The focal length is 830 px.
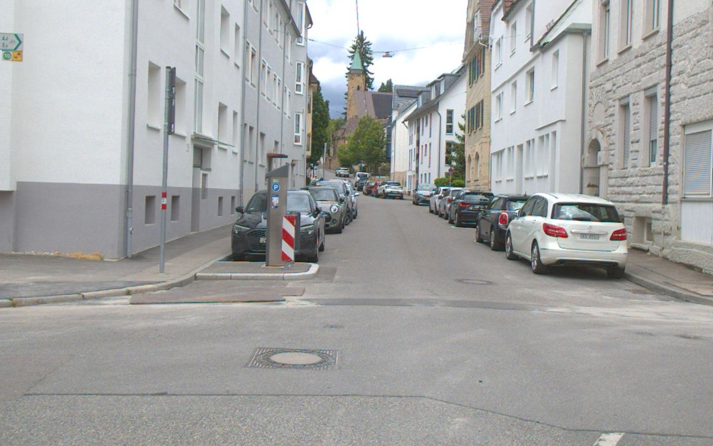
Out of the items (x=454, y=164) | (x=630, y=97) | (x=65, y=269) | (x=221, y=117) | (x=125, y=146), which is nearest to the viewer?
(x=65, y=269)

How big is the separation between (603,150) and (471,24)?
3760cm

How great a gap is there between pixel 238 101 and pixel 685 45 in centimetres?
1470

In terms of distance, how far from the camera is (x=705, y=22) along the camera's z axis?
56.0ft

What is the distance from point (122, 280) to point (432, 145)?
2695 inches

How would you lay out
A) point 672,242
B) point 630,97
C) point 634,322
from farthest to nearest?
point 630,97
point 672,242
point 634,322

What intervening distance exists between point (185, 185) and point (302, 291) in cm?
916

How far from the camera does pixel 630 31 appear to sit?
74.9 feet

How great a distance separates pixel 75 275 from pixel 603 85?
17178 mm

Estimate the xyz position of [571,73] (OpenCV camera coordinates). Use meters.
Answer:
(7.66, -5.05, 29.28)

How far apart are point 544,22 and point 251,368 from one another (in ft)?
99.4

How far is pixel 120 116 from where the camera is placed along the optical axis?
15.4m

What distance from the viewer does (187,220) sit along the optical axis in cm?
2092

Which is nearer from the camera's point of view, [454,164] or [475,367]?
[475,367]

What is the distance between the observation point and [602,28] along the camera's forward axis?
2501 centimetres

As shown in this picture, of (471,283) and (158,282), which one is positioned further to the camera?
(471,283)

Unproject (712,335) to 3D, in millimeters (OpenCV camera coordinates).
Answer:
(4229, 1271, 9861)

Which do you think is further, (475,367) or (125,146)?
(125,146)

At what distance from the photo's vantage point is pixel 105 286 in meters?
11.8

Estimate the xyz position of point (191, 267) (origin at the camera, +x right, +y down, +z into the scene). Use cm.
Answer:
(-290, 74, 1463)

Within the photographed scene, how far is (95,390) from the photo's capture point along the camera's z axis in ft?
20.0

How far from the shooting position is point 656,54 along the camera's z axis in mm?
19948

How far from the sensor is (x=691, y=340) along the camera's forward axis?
940 cm
